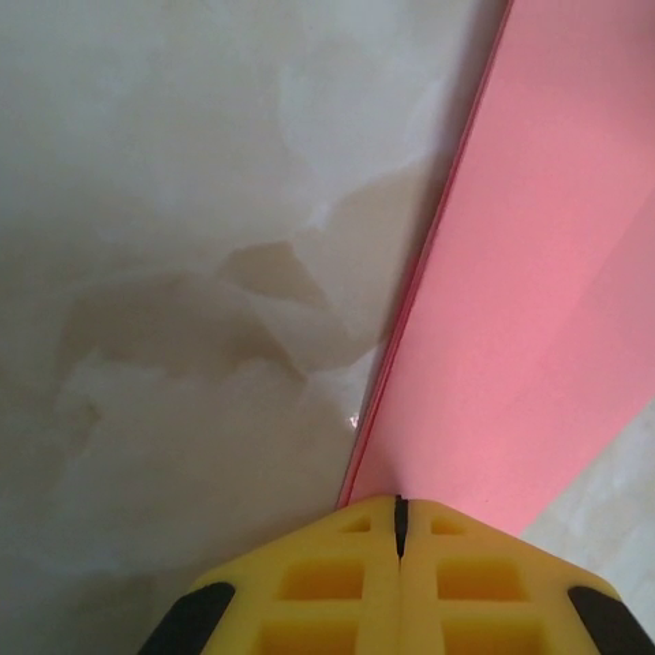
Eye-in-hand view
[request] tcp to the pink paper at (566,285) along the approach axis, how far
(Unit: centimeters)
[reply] It's 3.2 centimeters.
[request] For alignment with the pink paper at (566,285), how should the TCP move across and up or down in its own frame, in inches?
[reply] The gripper should go 1.3 inches right and 1.3 inches up.
